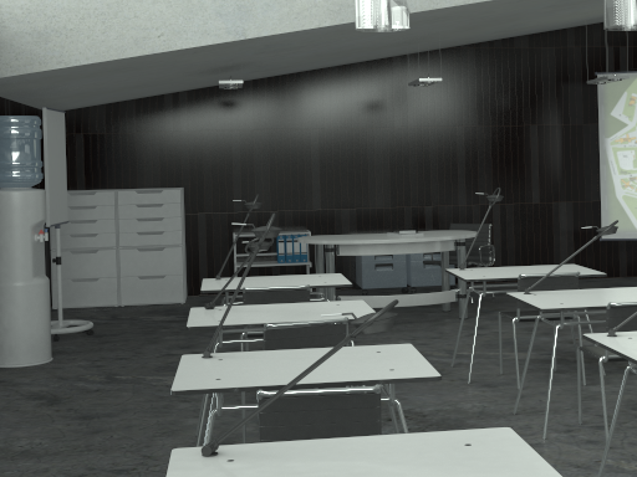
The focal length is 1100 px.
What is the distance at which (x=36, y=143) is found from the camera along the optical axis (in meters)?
8.07

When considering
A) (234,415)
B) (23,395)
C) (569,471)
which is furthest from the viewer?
(23,395)

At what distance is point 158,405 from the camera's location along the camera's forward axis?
259 inches

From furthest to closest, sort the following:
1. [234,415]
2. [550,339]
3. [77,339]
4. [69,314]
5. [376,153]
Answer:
1. [376,153]
2. [69,314]
3. [77,339]
4. [550,339]
5. [234,415]

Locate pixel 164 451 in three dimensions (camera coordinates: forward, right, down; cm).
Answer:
(554, -74, 103)

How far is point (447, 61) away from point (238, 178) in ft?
8.61

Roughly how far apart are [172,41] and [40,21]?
35.4 inches

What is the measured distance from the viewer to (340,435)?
11.5ft

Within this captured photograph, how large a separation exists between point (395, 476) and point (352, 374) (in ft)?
4.09

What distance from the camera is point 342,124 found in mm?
11972

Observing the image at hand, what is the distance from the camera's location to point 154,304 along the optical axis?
11.3 meters

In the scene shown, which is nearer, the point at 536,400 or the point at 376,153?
the point at 536,400

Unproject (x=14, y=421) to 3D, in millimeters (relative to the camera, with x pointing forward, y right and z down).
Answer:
(6329, -1666, 1003)

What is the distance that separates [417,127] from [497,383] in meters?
5.64

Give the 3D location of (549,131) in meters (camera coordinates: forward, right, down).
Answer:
(12.17, 2.59, -1.20)

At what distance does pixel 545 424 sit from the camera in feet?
17.8

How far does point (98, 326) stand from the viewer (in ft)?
32.7

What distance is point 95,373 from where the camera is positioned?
303 inches

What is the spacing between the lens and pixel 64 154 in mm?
9563

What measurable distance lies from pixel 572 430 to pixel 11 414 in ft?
10.4

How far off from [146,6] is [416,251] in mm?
3065

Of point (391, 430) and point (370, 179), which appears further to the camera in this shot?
point (370, 179)

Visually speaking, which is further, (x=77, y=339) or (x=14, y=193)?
(x=77, y=339)
